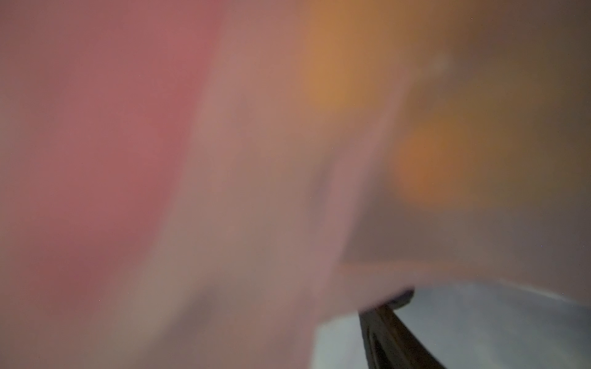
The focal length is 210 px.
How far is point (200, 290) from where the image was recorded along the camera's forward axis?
0.162 m

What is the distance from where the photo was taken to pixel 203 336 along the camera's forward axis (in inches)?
2.96

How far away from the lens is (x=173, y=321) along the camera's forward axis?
0.547 ft

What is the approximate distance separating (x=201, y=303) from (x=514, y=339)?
0.610 feet

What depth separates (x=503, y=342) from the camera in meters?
0.097

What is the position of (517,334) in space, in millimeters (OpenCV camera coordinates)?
(102, 65, 93)

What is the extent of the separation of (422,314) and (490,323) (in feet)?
0.116

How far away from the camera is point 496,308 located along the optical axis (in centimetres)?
9.8

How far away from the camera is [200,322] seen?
7.3cm

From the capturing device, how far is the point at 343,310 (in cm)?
14.1

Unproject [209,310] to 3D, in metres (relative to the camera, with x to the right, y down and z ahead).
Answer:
(-0.031, 0.048, 0.081)

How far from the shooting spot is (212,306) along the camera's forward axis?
8.5 centimetres

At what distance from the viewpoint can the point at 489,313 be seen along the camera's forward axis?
0.101 metres

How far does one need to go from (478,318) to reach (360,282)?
0.191ft

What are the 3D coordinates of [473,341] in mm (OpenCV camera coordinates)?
(97, 80, 108)
